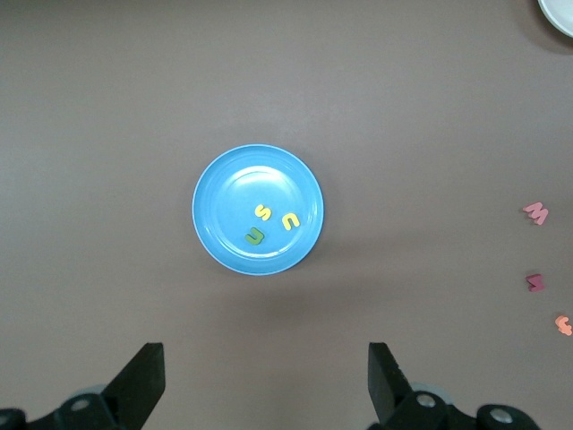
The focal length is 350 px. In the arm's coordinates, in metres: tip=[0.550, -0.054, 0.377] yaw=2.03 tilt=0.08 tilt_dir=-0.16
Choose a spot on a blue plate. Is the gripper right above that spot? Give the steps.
Blue plate: pixel (257, 208)
Going straight down, the gripper lands at: (293, 222)
Gap right in the image ≈ -0.057 m
Gap up in the image ≈ 0.023 m
Image right, in the arm's axes = (cos(yaw), sin(yaw)) = (cos(2.03), sin(2.03)) = (-0.443, 0.896)
Image up, in the arm's axes = (-sin(yaw), cos(yaw)) = (-0.896, -0.443)
Move = gap right × image right + gap up × image up = -0.057 × (-0.443, 0.896) + 0.023 × (-0.896, -0.443) = (0.005, -0.061) m
Goal = tip + move = (0.550, -0.054) + (0.005, -0.061) = (0.555, -0.115) m
Distance to move = √(0.005² + (-0.061)²) = 0.061 m
Lined up (within 0.02 m)? 0.061 ≥ 0.02, so no
